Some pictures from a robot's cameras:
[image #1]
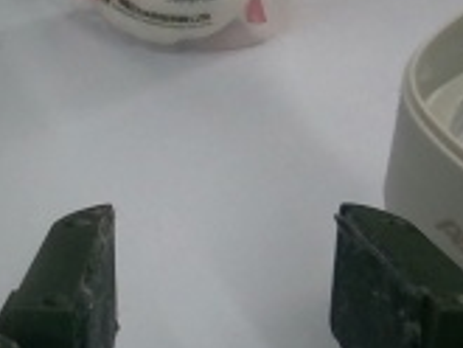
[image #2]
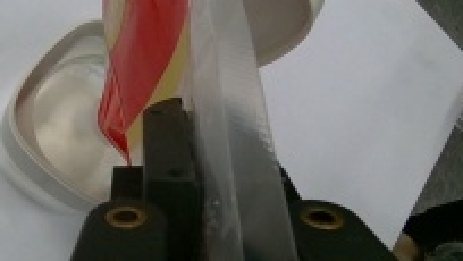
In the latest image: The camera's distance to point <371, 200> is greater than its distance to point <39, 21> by 4 inches.
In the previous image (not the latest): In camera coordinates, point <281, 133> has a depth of 10 inches.
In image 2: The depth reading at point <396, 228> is 16 inches.
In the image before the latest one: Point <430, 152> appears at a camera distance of 5 inches.
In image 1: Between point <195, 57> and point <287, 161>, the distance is 3 inches.
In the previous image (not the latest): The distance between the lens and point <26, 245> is 10 inches.
